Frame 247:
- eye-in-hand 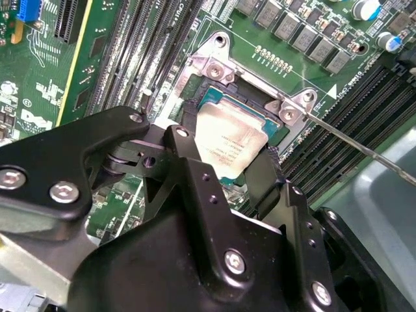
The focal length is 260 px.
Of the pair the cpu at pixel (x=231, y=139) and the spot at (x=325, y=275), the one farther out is the cpu at pixel (x=231, y=139).
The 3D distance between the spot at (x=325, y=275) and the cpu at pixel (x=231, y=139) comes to 3.4 inches.
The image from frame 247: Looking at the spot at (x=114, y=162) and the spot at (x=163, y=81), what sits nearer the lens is the spot at (x=114, y=162).
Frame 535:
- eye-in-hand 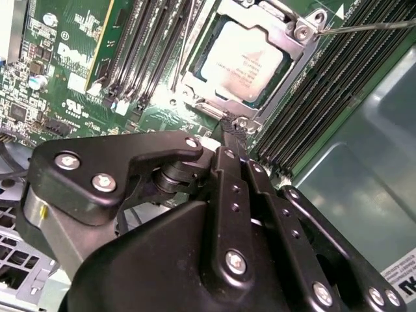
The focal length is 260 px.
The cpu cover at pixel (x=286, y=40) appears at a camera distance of 6.2 inches.
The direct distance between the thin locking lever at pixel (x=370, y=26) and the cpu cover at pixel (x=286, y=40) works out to 1.9 inches.
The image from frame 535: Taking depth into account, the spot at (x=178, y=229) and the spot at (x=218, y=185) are 1.0 inches apart.
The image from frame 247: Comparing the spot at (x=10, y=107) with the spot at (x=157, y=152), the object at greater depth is the spot at (x=10, y=107).
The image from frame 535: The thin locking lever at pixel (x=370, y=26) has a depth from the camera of 4.7 inches.
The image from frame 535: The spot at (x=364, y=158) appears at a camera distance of 6.4 inches.
